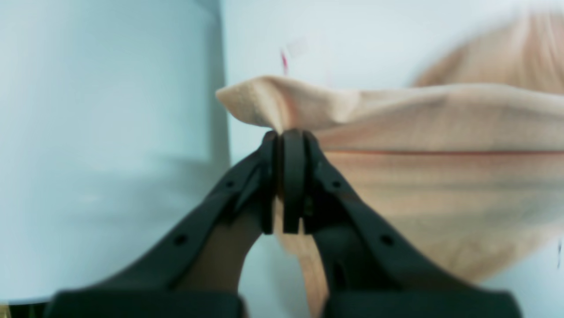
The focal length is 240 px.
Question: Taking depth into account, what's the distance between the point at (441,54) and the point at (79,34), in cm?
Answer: Around 60.2 cm.

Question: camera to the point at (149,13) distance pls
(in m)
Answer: I'd say 0.533 m.

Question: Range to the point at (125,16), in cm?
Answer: I'd estimate 49.8 cm.

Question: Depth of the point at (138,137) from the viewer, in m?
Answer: About 0.498 m from the camera.

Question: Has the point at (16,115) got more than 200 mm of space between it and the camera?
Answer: yes

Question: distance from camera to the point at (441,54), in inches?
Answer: 11.7 in.

